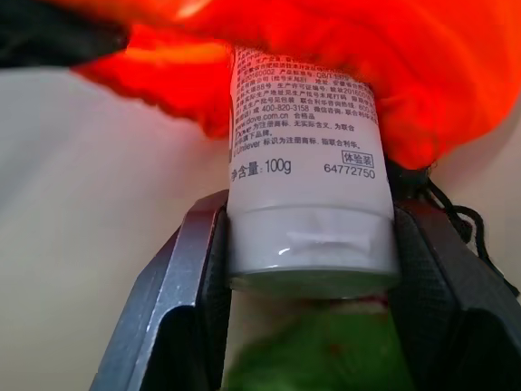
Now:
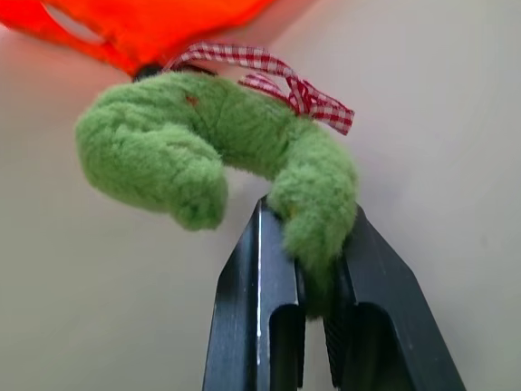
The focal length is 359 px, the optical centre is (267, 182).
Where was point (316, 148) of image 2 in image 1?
out of view
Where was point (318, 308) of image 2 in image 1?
on the gripper
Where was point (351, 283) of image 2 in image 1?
on the gripper
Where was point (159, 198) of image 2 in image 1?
moved
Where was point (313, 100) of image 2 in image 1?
out of view
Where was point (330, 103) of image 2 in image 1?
out of view
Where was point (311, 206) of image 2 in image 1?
out of view
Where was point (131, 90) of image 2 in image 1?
moved
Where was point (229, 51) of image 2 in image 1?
moved
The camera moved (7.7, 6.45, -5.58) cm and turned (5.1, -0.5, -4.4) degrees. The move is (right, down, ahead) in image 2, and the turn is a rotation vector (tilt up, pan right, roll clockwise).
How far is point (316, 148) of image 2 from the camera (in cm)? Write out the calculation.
In image 1: out of view, so can't triangulate
Depth: about 8.3 cm
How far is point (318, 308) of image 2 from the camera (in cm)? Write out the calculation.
In image 1: it moves with the camera, so can't triangulate
Depth: about 6.6 cm
